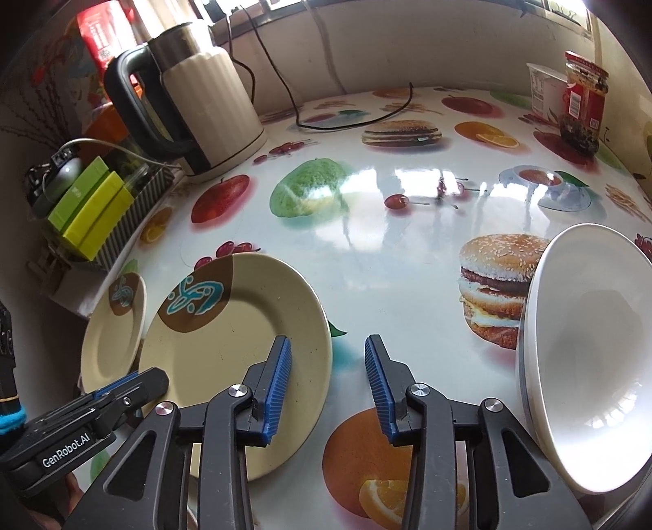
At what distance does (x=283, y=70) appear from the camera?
1.204 feet

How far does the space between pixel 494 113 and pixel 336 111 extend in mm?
245

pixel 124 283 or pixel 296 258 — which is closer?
pixel 296 258

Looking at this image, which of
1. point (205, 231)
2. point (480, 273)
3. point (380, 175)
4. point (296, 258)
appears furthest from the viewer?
point (205, 231)

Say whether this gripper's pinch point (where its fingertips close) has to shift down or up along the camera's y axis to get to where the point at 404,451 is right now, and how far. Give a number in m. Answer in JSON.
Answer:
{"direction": "down", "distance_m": 0.047}

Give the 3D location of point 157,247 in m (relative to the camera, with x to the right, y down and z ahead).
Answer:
(-0.209, -0.036, 0.258)

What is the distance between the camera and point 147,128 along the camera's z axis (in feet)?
0.60

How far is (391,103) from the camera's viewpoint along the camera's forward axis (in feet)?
1.02

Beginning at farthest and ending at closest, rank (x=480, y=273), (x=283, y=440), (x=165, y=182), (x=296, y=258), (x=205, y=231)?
(x=165, y=182), (x=205, y=231), (x=296, y=258), (x=480, y=273), (x=283, y=440)

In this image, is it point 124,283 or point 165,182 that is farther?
point 165,182

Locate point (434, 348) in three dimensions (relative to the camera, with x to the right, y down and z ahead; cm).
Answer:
(5.7, 3.7, 11.9)

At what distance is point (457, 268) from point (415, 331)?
0.05m

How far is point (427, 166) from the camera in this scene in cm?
20.0

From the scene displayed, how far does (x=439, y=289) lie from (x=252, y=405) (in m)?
0.12

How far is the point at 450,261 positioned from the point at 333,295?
7.7 centimetres

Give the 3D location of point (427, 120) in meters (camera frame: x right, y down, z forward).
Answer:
(0.129, -0.199, 0.255)

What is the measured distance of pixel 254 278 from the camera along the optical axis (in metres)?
0.16

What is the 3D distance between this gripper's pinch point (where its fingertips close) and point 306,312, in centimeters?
2.1

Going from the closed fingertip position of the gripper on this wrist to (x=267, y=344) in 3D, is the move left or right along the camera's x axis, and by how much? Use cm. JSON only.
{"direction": "left", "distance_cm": 3.5}

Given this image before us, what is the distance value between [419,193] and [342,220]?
66mm

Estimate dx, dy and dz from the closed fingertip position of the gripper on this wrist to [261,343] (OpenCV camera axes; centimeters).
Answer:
(-3.8, 0.2, 1.0)

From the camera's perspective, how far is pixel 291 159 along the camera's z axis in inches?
10.54

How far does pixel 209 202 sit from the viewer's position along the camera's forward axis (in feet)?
0.89

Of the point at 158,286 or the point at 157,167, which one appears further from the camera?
the point at 157,167

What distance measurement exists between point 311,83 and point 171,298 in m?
0.46

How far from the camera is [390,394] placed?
7.6cm

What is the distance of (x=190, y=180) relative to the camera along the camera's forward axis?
325 mm
